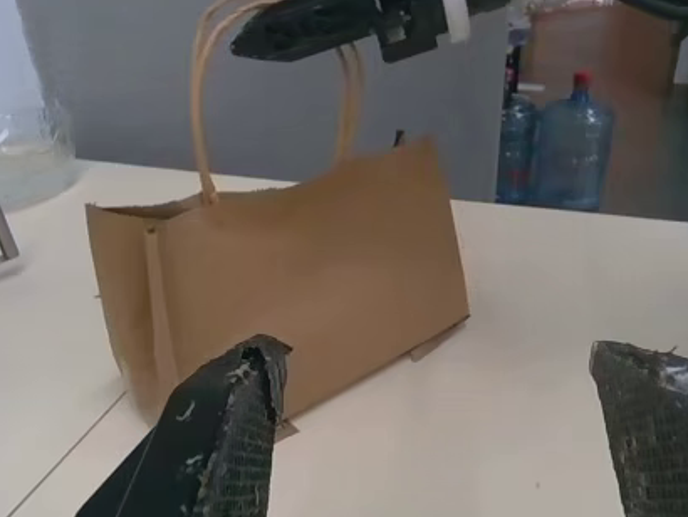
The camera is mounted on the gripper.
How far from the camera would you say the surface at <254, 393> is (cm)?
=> 8.4
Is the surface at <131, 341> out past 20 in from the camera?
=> nope
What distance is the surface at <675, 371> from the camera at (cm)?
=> 7.7
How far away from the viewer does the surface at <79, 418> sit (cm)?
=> 38.3
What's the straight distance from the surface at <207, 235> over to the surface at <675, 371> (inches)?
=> 10.8
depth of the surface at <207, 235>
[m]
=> 0.329
